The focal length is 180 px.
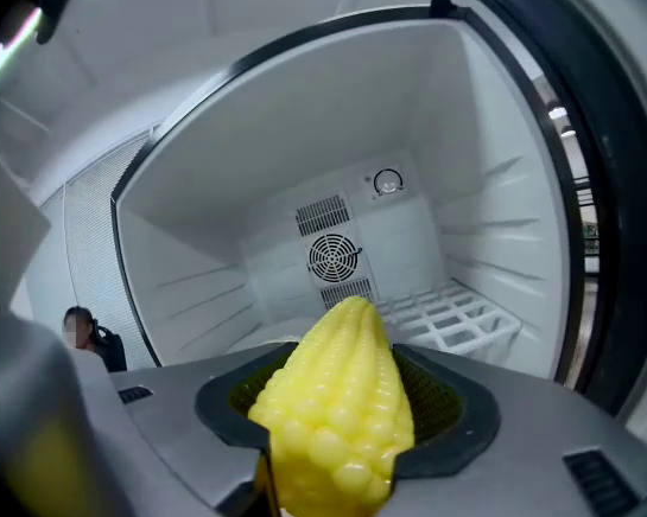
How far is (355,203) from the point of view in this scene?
0.902 ft

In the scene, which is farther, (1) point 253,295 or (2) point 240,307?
(1) point 253,295

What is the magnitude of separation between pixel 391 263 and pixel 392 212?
81 millimetres

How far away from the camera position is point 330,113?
0.14 meters

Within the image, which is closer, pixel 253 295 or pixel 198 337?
pixel 198 337

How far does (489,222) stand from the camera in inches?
4.44

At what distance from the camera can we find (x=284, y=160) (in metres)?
0.20

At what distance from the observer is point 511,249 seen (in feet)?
0.31

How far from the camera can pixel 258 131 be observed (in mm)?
140

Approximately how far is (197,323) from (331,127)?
0.29 meters

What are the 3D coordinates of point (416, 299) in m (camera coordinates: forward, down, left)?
(0.230, 0.059, -0.130)

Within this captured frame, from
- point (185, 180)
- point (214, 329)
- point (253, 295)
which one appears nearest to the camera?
point (185, 180)

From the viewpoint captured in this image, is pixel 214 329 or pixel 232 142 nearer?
pixel 232 142

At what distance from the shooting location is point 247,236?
33.4 centimetres

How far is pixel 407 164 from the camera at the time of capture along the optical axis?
236 mm

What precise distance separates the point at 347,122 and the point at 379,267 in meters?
0.21

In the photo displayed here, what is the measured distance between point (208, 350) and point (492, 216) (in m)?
0.36

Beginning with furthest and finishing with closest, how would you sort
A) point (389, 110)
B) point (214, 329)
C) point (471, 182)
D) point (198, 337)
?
point (214, 329) > point (198, 337) > point (389, 110) > point (471, 182)

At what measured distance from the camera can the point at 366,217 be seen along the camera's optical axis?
27.3cm

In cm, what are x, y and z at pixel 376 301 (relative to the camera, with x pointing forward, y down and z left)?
(27.6, 7.1, -8.6)

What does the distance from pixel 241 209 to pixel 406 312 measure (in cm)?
31.4

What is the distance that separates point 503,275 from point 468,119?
0.13 meters

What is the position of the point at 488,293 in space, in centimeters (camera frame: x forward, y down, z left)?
(13.6, 3.6, -16.6)
